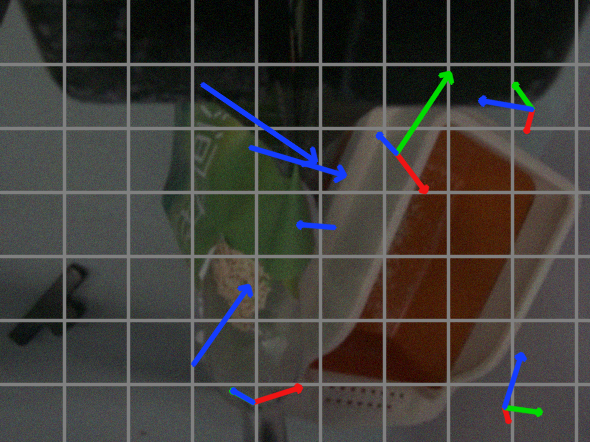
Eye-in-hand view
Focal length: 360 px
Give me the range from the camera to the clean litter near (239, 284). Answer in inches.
8.2 in from the camera.
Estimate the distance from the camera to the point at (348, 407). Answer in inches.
That's 17.1 in.
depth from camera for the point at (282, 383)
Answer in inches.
Approximately 8.9 in.
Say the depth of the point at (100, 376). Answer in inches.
It's 16.9 in away.
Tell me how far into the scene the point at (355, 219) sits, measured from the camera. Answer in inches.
About 14.0 in.
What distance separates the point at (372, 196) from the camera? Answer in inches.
13.6 in.
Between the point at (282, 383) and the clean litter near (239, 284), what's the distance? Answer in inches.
Looks like 2.8 in.
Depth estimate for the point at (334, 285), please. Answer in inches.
13.9 in or so.
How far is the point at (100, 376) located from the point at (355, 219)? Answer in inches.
Close to 14.0 in.
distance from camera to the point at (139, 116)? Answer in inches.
14.9 in, roughly.
